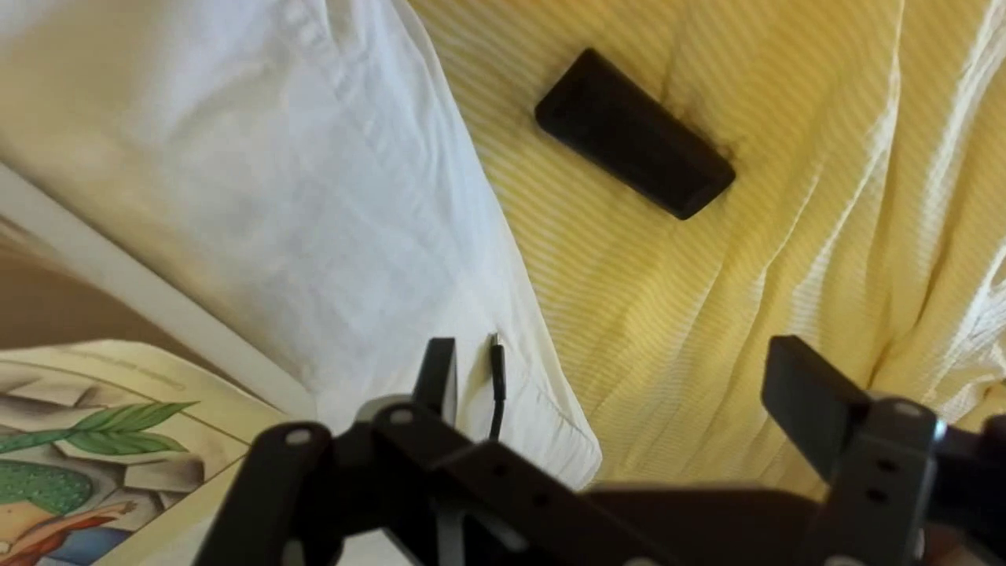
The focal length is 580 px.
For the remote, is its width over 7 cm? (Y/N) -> N
